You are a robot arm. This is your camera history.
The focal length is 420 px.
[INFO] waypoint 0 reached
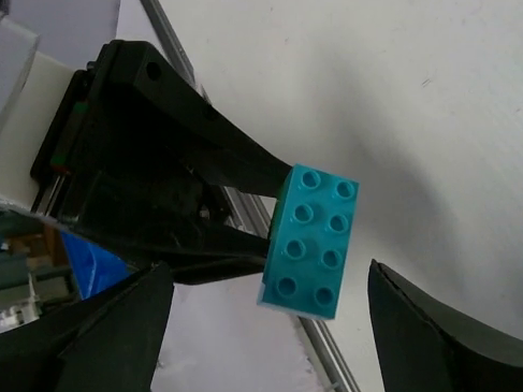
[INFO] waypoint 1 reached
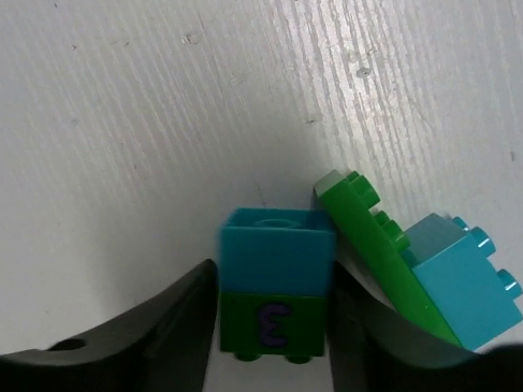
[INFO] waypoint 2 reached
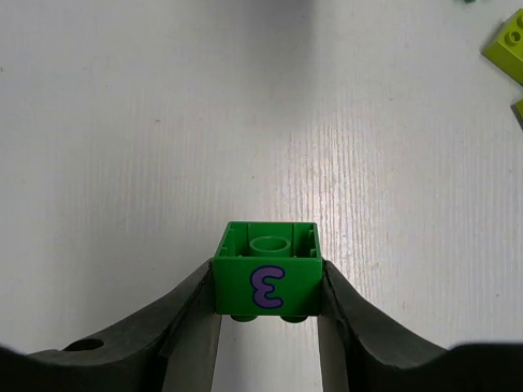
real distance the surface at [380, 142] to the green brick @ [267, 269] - 19.2cm.
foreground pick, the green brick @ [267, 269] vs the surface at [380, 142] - The green brick @ [267, 269].
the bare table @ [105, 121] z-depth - 28.1cm.
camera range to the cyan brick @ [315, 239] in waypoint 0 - 18.0cm.
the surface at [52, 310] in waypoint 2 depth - 26.4cm.
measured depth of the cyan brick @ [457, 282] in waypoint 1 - 11.3cm.
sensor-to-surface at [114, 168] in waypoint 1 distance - 14.9cm.
